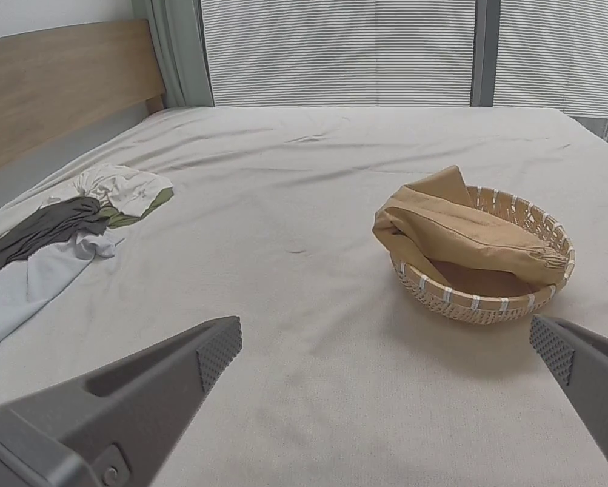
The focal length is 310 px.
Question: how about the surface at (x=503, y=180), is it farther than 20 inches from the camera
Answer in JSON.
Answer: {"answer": true}

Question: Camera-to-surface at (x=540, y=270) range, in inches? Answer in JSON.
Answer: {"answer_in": 10.9}

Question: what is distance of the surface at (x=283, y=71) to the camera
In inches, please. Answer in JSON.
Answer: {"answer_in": 54.6}

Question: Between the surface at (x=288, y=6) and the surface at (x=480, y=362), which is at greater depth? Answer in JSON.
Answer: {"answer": "surface at (x=288, y=6)"}

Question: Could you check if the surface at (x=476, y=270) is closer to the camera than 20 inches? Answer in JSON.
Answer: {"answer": true}

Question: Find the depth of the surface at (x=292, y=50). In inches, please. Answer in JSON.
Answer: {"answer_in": 51.8}

